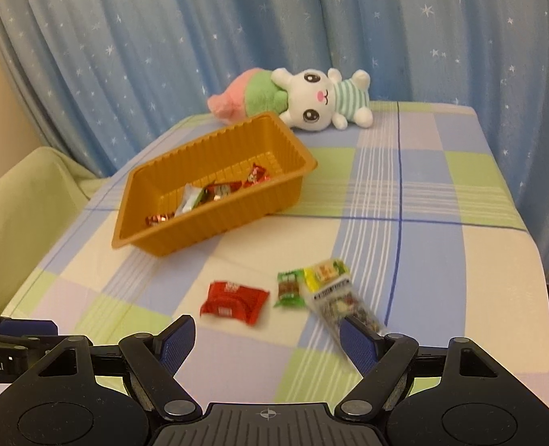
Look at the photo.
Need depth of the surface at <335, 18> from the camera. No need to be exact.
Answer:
573 mm
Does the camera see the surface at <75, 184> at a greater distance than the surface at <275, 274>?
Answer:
Yes
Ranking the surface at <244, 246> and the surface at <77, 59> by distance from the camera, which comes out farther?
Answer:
The surface at <77, 59>
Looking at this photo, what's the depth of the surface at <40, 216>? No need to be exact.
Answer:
1096 mm
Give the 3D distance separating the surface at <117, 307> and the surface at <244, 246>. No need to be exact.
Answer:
186 mm
